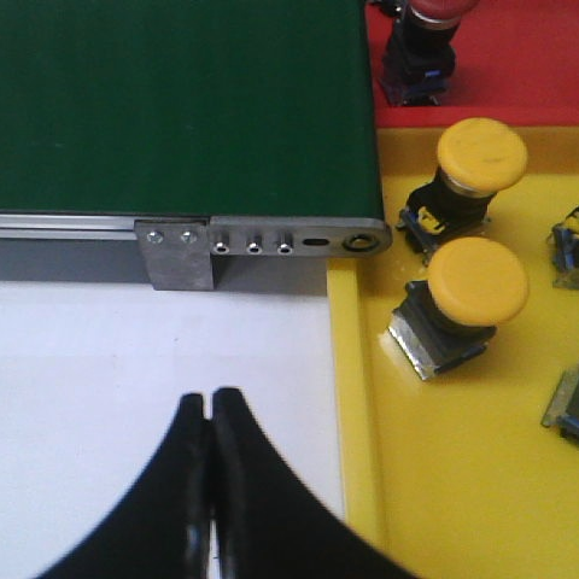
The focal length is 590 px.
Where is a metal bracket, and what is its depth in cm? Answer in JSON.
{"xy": [174, 246], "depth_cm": 28.1}
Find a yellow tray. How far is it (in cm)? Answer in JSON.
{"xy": [460, 487], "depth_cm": 27.4}
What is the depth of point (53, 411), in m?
0.300
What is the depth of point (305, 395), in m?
0.298
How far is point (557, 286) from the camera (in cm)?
31.3
